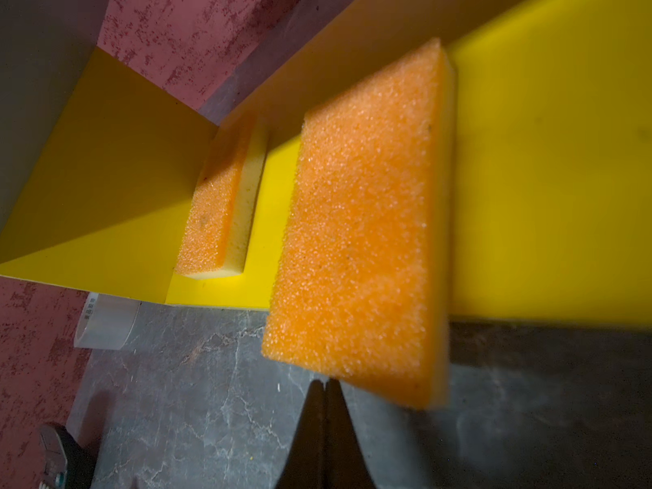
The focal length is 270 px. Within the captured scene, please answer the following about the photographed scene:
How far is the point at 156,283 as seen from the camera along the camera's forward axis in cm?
26.0

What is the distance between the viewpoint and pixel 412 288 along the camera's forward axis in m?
0.083

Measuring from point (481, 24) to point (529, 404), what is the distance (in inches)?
5.14

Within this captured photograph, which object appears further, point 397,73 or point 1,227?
point 1,227

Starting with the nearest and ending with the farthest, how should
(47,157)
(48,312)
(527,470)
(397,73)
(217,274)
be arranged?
(527,470) → (397,73) → (217,274) → (47,157) → (48,312)

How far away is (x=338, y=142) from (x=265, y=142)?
0.102 meters

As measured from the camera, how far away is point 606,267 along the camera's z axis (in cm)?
6.9

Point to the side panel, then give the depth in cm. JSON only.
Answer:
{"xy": [94, 203], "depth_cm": 22.9}

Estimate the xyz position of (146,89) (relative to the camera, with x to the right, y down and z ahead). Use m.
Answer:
(-0.179, -0.145, 0.266)

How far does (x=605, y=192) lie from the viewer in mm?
72

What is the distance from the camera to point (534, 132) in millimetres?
87

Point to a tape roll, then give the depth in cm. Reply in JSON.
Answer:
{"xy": [107, 321], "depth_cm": 33.3}

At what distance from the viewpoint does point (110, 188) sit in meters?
0.238

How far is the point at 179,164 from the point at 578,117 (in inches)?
12.11

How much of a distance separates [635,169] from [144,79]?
35.2 centimetres

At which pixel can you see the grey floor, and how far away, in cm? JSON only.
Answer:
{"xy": [188, 402], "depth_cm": 20.4}

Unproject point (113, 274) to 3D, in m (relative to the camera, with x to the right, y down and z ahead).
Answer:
(-0.186, 0.024, 0.236)

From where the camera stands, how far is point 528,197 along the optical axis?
8.3 centimetres

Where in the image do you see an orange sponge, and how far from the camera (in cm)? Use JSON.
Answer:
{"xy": [361, 236], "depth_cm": 10.0}

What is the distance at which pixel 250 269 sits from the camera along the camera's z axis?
176 millimetres

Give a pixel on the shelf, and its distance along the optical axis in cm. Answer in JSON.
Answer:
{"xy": [590, 126], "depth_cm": 7.8}

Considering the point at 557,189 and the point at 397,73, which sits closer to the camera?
the point at 557,189
